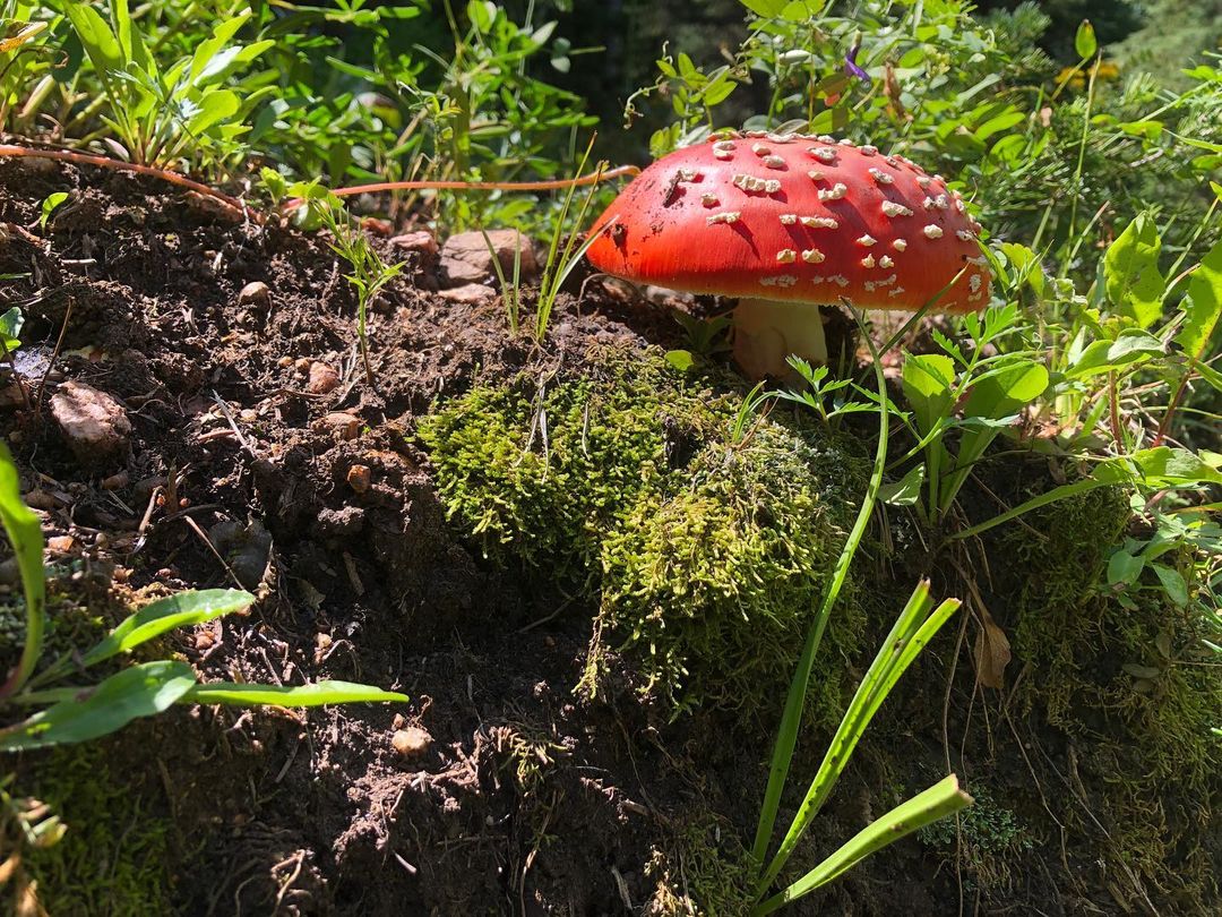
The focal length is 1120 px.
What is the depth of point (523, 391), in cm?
40.6
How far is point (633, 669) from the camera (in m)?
0.364
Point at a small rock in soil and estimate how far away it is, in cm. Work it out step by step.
Position in the image: (479, 258)
Endpoints: (441, 262), (533, 249)
Size in pixels = √((533 - 441)² + (262 - 249)²) = 93 px
Real size ≈ 4.0 cm
Depth = focal length × real size / size in pixels = 1120 × 4.0 / 93 = 48.2 cm
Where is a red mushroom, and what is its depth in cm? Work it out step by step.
Position in the image: (792, 234)
Endpoints: (594, 224), (979, 249)
Size in pixels = √((979 - 594)² + (249 - 224)²) = 386 px
Real size ≈ 13.9 cm
Depth = focal length × real size / size in pixels = 1120 × 13.9 / 386 = 40.3 cm
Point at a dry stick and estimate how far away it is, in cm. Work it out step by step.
Position in the image: (488, 185)
Endpoints: (332, 193), (639, 172)
Size in pixels = √((639 - 332)² + (193 - 172)²) = 308 px
Real size ≈ 12.8 cm
Depth = focal length × real size / size in pixels = 1120 × 12.8 / 308 = 46.5 cm
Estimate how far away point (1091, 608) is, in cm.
42.8
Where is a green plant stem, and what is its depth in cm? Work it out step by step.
Position in the image: (820, 622)
Endpoints: (757, 866), (859, 314)
Size in pixels = √((859 - 757)² + (866 - 314)²) = 561 px
Real size ≈ 17.7 cm
Depth = focal length × real size / size in pixels = 1120 × 17.7 / 561 = 35.3 cm
